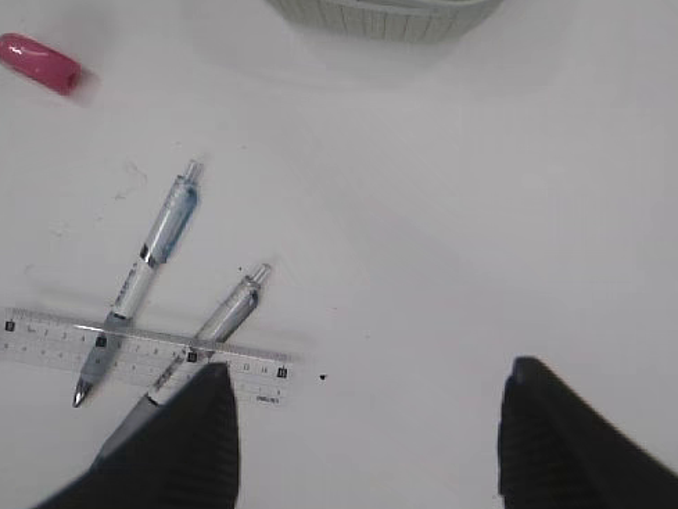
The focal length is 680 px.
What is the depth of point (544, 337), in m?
0.388
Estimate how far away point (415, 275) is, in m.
0.390
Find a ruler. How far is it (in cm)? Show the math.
Pixel: (32, 339)
Edge pixels: (138, 385), (147, 331)
Apparent span = sqrt((147 - 138)^2 + (385 - 331)^2) = 55 px
Actual span: about 3.0 cm
Distance = focal length * actual span / apparent span = 680 * 3.0 / 55 = 37.1 cm
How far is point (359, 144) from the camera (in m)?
0.394
